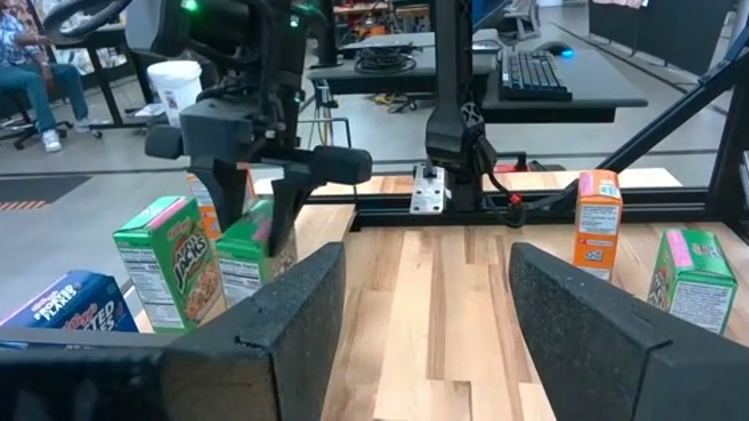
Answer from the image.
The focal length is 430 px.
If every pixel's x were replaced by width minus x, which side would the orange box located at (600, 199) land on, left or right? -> Left.
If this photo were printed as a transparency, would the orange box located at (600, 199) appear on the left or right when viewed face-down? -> Left.
